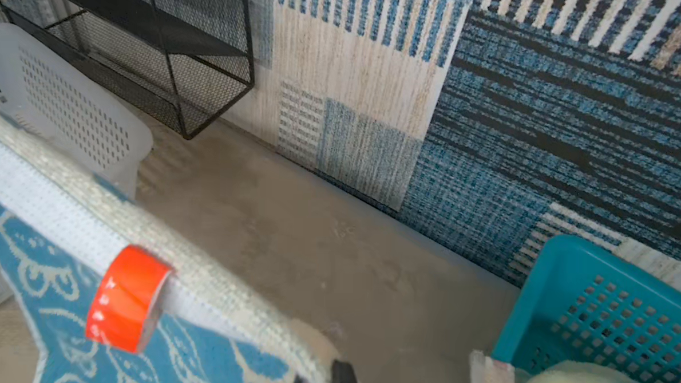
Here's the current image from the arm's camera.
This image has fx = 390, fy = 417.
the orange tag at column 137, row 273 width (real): 0.6 in
